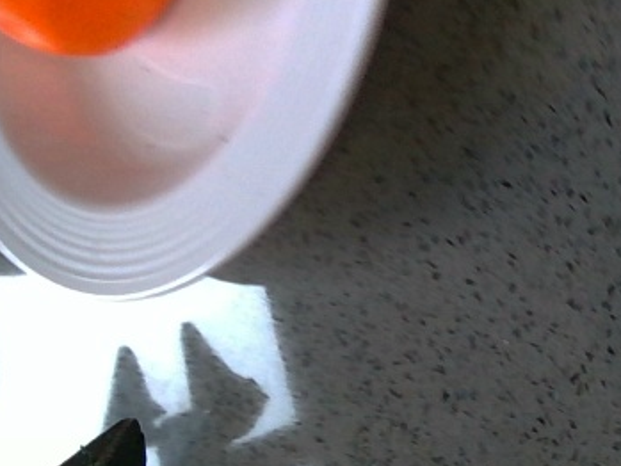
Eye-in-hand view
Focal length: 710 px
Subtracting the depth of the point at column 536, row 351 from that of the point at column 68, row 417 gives 0.131m.
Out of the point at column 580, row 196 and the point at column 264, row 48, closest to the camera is the point at column 580, row 196.
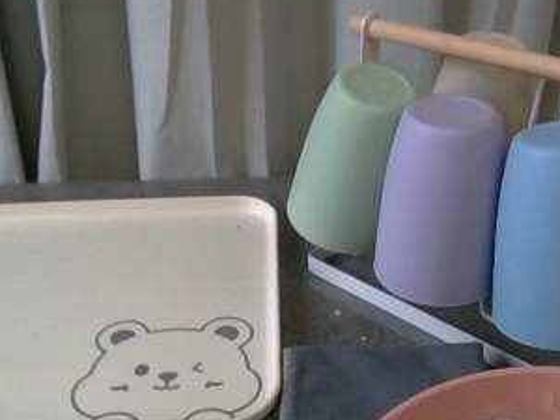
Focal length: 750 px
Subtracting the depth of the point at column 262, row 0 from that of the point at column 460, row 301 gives -0.202m.
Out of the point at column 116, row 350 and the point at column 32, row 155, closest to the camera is the point at column 116, row 350.
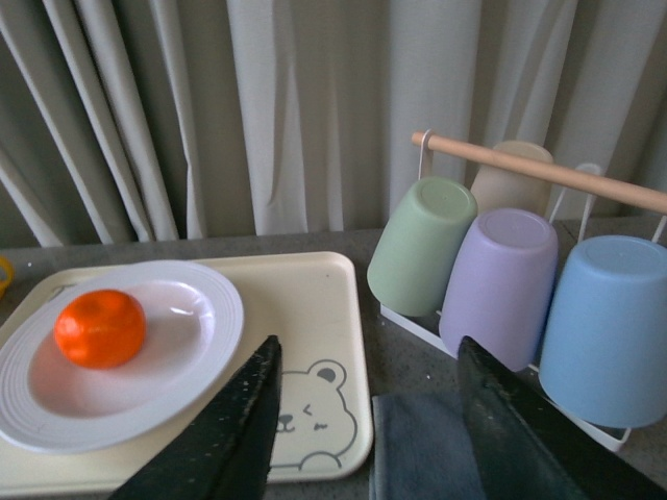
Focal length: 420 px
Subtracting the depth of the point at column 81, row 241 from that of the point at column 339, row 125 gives -0.116m.
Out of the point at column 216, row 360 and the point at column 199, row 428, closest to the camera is the point at column 199, row 428.
